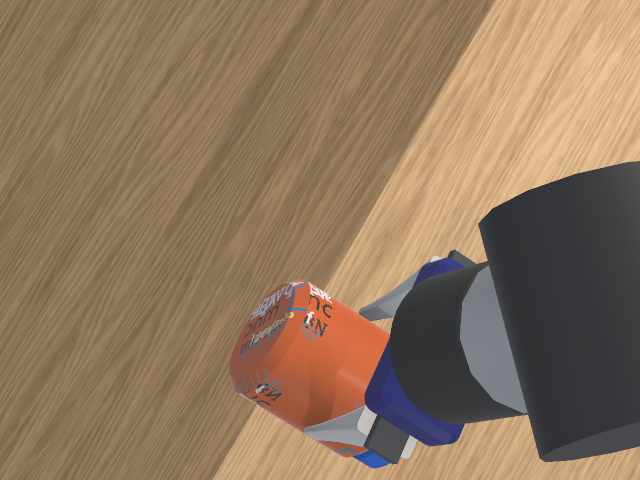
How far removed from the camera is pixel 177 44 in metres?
2.39

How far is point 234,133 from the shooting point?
2362 millimetres

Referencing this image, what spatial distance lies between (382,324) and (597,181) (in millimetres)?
626

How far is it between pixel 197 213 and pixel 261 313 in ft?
4.22

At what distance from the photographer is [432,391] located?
908 mm

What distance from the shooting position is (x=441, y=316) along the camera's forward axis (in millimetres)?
889

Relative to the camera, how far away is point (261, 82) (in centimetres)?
237.7

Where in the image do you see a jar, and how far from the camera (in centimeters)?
[308, 360], 101.7 centimeters

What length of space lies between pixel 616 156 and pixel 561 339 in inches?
26.27

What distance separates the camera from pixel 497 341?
846 mm

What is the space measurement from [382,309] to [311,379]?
59 millimetres

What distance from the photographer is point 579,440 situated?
78.4 centimetres

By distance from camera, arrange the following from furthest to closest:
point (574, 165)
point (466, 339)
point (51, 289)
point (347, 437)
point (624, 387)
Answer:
point (51, 289) > point (574, 165) > point (347, 437) > point (466, 339) > point (624, 387)

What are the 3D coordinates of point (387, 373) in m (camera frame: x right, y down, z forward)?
(0.033, 0.065, 0.936)

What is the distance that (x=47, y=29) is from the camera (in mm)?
2400

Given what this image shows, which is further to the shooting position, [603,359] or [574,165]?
[574,165]

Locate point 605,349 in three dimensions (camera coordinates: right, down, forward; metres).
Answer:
(0.116, 0.044, 0.779)

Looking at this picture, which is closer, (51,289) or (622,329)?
(622,329)
